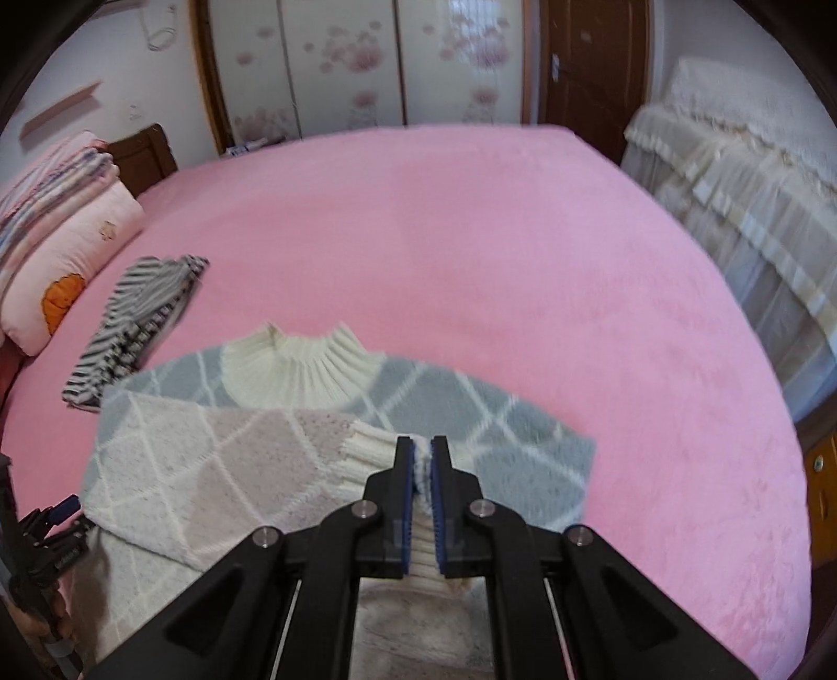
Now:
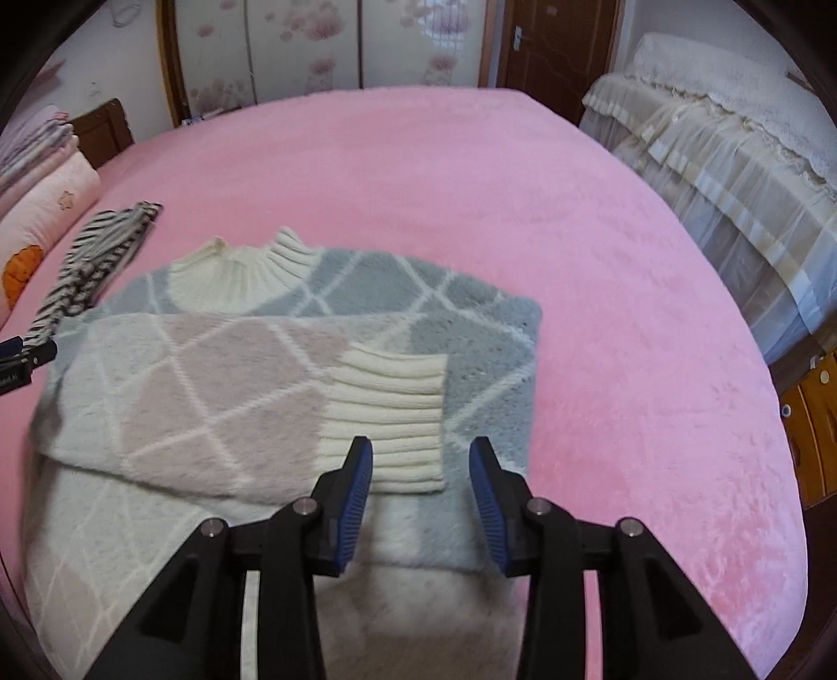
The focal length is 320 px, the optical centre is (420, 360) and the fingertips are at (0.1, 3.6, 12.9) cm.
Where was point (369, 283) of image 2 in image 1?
[431, 402]
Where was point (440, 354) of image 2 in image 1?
[501, 489]
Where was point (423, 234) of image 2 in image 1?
[484, 337]
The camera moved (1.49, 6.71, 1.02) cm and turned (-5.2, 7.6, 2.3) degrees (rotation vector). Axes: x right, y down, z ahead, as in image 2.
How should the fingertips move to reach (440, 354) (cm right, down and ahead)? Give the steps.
Same point in image 1: (501, 489)
Lens distortion: too large to triangulate
Estimated depth: about 18.6 cm
Right of the camera = (x - centre x) * depth / focal length = (440 - 420) * 18.6 / 320 = 1.2 cm
Down from the camera = (y - centre y) * depth / focal length = (354 - 360) * 18.6 / 320 = -0.3 cm
From the fingertips = (right, down, depth) - fingertips = (1.2, -0.3, 18.6) - (0.1, 3.6, 12.9) = (1.1, -3.9, 5.7) cm
If I closed now, would that point be between the fingertips? no
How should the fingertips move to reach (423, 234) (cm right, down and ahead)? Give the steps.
Same point in image 1: (484, 337)
Lens distortion: too large to triangulate
Estimated depth: about 27.3 cm
Right of the camera: about 0.3 cm
Down from the camera: about -11.4 cm
From the fingertips = (right, down, depth) - fingertips = (0.3, -11.4, 27.3) - (0.1, 3.6, 12.9) = (0.2, -15.0, 14.4) cm
If I closed now, would that point be between the fingertips? no
